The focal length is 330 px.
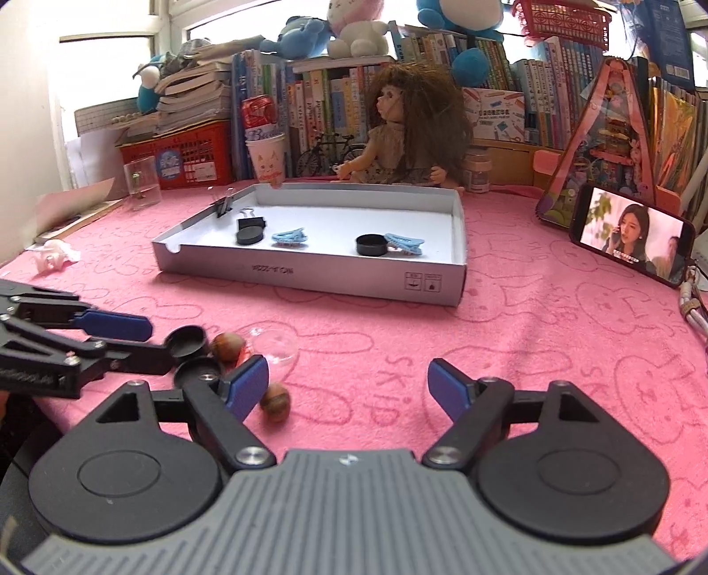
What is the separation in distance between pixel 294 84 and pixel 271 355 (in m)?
0.602

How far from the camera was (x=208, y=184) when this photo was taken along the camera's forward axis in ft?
2.266

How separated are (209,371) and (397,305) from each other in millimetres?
142

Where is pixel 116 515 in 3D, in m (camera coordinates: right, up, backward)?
(-0.037, -0.037, -0.032)

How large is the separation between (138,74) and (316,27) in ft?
1.557

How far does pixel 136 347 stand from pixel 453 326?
0.674ft

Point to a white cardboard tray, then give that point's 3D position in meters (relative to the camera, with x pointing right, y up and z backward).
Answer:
[309,274], at (-0.032, 0.006, -0.259)

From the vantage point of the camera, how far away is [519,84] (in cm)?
48.3

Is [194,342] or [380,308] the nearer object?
[194,342]

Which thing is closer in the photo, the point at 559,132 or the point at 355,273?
the point at 355,273

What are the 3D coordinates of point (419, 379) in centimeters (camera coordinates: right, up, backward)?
(3.9, -5.6, -18.2)

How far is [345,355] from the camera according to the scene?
0.204 m

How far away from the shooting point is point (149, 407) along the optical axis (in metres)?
0.067

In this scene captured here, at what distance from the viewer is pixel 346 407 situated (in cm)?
16.7

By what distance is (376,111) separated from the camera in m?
0.522

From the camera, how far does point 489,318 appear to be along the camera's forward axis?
0.226 meters

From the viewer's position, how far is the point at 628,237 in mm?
279

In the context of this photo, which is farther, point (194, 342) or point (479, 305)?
point (479, 305)

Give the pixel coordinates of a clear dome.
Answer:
(274, 345)
